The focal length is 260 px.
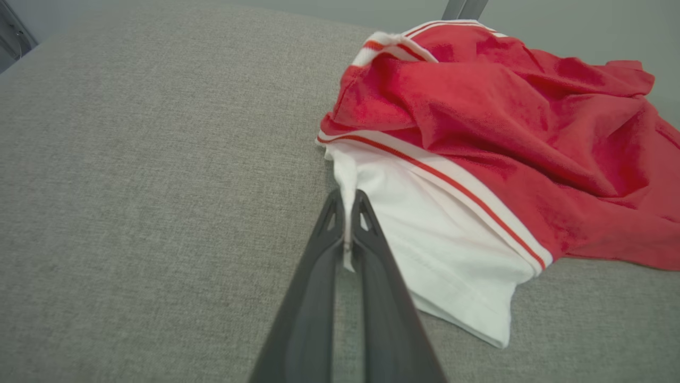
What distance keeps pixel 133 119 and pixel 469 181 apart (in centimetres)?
22.5

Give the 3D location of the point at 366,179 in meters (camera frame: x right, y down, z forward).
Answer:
(0.015, -0.002, 0.143)

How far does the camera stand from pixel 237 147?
169mm

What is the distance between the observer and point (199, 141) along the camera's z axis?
0.554 feet

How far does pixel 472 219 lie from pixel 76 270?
0.697 ft

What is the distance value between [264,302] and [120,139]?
142mm

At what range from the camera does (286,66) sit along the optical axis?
0.725 feet

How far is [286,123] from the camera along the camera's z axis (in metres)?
0.18

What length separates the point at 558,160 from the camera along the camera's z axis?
0.15 meters

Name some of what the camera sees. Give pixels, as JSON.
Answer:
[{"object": "white fabric", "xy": [348, 213]}]

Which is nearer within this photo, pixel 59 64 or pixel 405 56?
pixel 405 56

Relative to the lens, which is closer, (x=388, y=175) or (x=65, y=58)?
(x=388, y=175)

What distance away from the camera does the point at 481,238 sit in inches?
5.79

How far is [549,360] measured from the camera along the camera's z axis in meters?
0.13

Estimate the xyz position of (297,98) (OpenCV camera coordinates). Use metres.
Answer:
(-0.032, -0.065, 0.200)

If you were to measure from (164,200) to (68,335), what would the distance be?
0.240 feet

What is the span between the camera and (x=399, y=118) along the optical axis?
140 millimetres
